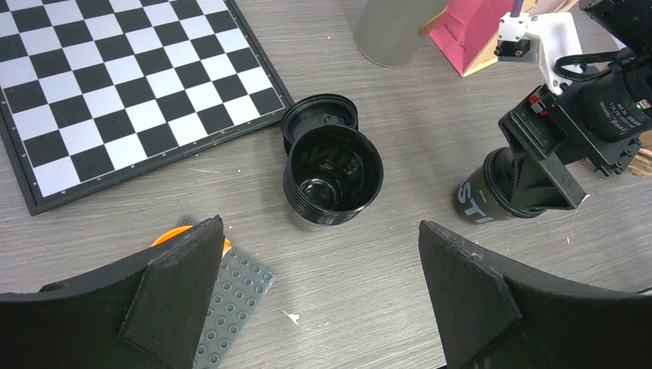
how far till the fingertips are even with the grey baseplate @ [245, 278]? 0.078 m
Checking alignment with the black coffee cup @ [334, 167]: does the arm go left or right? Right
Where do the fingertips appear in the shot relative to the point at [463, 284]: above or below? Above
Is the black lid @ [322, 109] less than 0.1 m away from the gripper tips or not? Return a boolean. False
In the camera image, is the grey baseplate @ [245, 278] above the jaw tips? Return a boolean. False
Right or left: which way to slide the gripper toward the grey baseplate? Left
